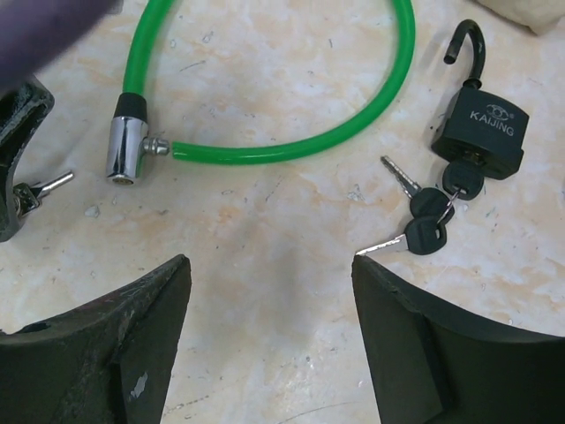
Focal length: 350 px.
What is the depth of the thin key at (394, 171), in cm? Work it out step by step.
Real size ≈ 3.5 cm
Edges: (380, 157), (416, 193)
Apparent size = sqrt((416 - 380)^2 + (193 - 157)^2) = 51 px
Depth = focal length * real size / apparent size = 350 * 3.5 / 51 = 24.0 cm
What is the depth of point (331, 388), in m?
0.215
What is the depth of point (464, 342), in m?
0.062
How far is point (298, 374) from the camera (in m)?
0.214
